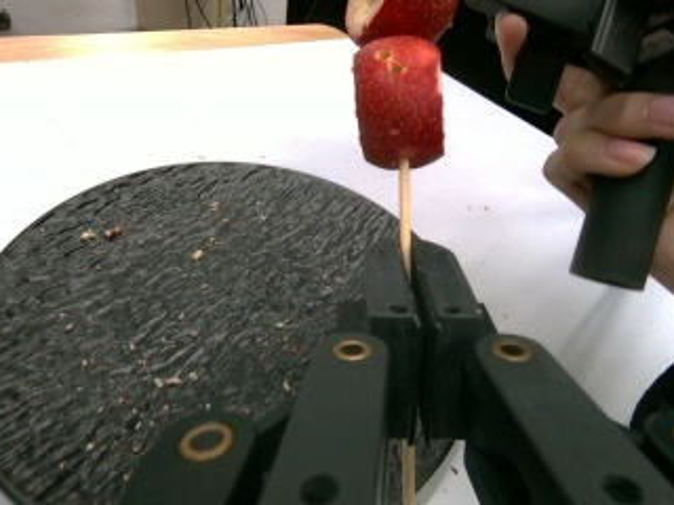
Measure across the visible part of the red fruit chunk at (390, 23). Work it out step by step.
True size: about 2.5 cm
Endpoints: (346, 23), (451, 23)
Size in pixels = 451 - 346 = 105 px
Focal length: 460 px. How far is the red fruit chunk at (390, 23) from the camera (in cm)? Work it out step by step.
Depth = focal length * true size / size in pixels = 460 * 2.5 / 105 = 11.0 cm
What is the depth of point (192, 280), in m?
0.219
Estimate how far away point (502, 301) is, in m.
0.276
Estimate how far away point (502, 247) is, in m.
0.316
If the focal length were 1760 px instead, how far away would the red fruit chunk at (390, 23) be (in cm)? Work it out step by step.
Depth = focal length * true size / size in pixels = 1760 * 2.5 / 105 = 41.9 cm
